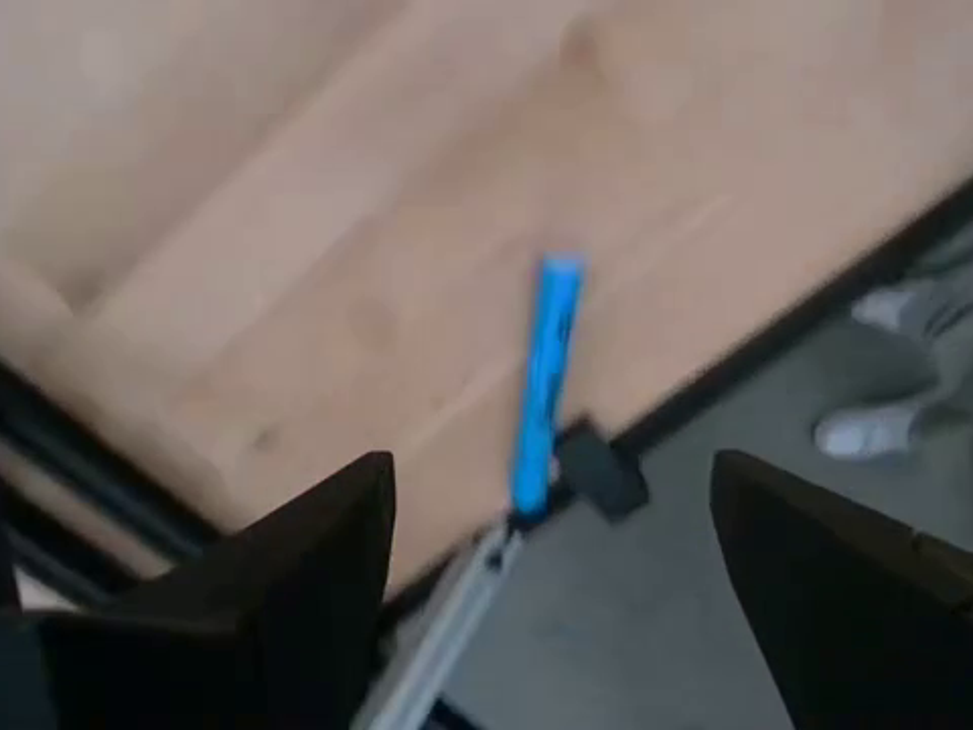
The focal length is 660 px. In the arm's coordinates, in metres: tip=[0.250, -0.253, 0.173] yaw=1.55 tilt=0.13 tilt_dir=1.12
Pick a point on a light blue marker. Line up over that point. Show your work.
Light blue marker: at (538, 382)
Spot straight below the gripper: (475, 249)
Gap right in the picture ≈ 0.026 m
Gap up in the picture ≈ -0.056 m
Picture right, in the arm's axes = (cos(yaw), sin(yaw)) = (cos(1.55), sin(1.55)) = (0.021, 1.000)
Picture up, in the arm's axes = (-sin(yaw), cos(yaw)) = (-1.000, 0.021)
Move = gap right * picture right + gap up * picture up = 0.026 * (0.021, 1.000) + (-0.056) * (-1.000, 0.021) = (0.057, 0.025) m
Goal = tip + move = (0.250, -0.253) + (0.057, 0.025) = (0.307, -0.228) m
Distance to move = sqrt(0.057^2 + 0.025^2) = 0.062 m
Lined up before moving (within 0.02 m)? 0.062 >= 0.02, so no
